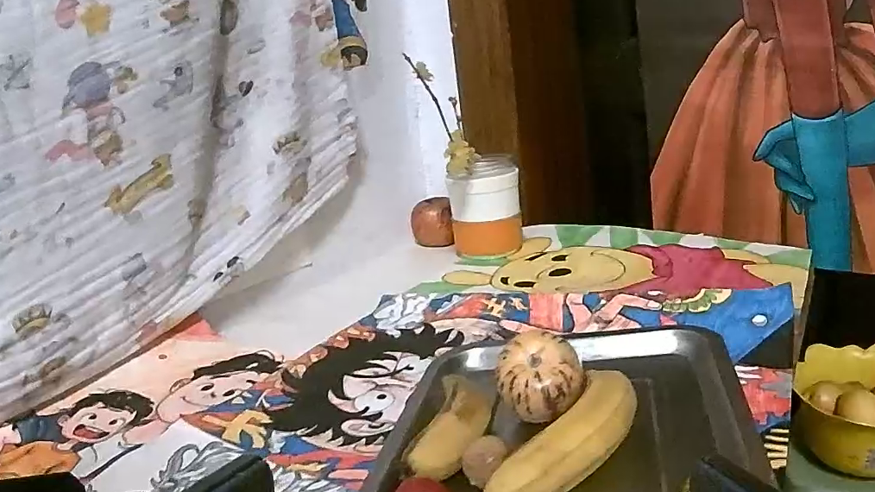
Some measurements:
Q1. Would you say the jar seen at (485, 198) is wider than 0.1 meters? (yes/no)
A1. No

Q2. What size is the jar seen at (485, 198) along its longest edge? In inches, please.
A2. 4.4 inches

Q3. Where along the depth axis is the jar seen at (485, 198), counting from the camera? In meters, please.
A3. 0.696 meters

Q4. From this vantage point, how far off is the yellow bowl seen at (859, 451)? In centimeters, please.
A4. 61.3 centimeters

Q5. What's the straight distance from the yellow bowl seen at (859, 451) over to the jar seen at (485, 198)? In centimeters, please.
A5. 50.5 centimeters

